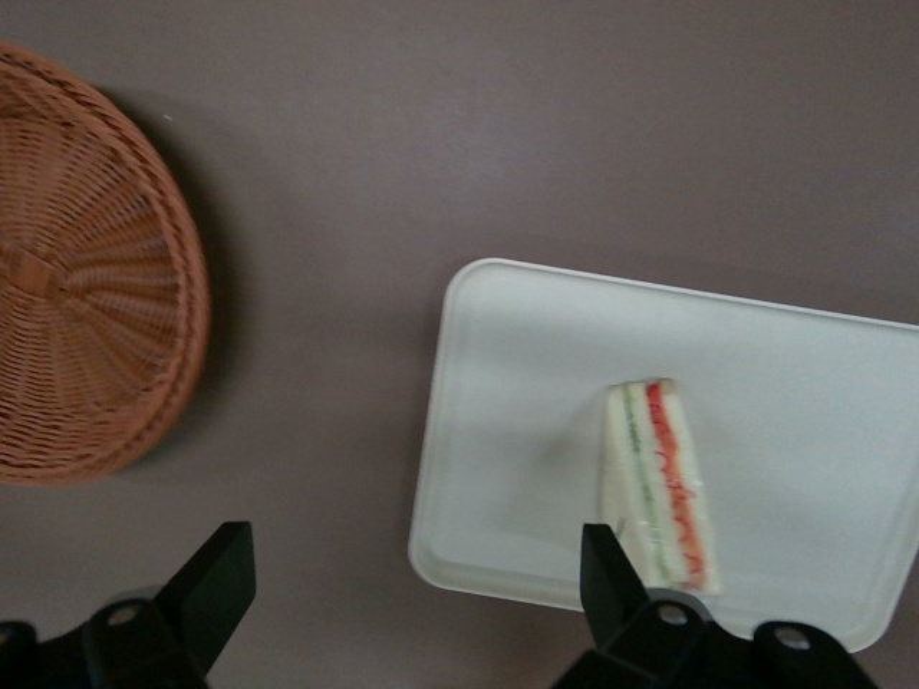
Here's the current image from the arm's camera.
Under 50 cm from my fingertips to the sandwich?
yes
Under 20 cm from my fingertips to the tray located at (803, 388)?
no
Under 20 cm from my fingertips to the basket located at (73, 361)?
no
